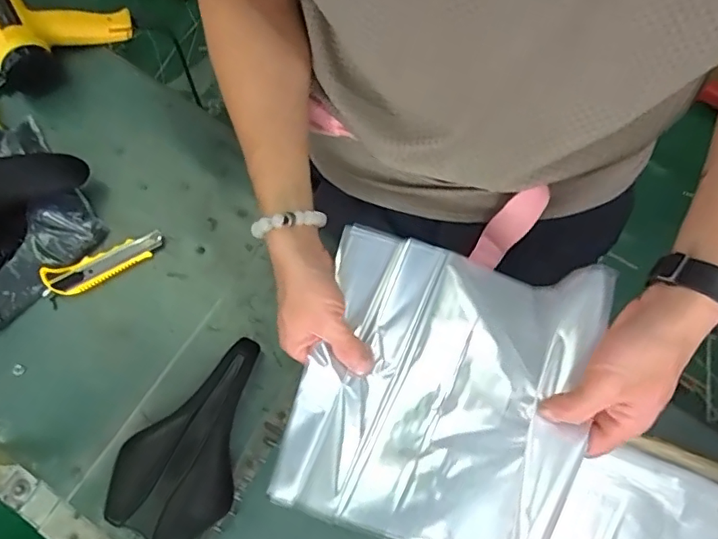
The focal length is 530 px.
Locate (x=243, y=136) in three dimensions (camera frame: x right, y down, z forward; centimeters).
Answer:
(-9.7, -11.1, 43.6)

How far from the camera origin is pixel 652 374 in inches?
15.65

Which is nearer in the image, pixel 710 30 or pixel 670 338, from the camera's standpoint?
pixel 710 30

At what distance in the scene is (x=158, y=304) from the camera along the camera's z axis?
2.128ft

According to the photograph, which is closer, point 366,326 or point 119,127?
point 366,326

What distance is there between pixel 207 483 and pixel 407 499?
240 millimetres

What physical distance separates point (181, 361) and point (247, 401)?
9.6 centimetres

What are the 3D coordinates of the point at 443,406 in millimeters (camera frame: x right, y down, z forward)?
(67, 114, 455)

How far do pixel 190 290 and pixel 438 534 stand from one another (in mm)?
407

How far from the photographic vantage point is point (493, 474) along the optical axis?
0.433 metres

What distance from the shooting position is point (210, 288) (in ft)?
2.180

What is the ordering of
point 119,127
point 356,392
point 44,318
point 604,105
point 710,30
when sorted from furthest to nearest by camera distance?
point 119,127
point 44,318
point 356,392
point 604,105
point 710,30

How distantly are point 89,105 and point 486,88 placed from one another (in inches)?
23.81

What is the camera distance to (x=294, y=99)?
17.96 inches

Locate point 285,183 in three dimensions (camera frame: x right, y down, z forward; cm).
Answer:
(-6.4, -7.2, 44.5)

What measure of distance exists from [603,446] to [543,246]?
0.867 feet

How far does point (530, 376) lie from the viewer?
456 millimetres

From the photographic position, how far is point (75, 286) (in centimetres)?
62.3

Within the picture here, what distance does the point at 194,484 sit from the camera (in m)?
0.549

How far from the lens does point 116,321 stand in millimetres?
638

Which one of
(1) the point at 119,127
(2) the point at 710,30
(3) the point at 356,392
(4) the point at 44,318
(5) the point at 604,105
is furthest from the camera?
(1) the point at 119,127

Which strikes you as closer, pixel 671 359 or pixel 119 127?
pixel 671 359

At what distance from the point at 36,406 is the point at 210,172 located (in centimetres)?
36.8
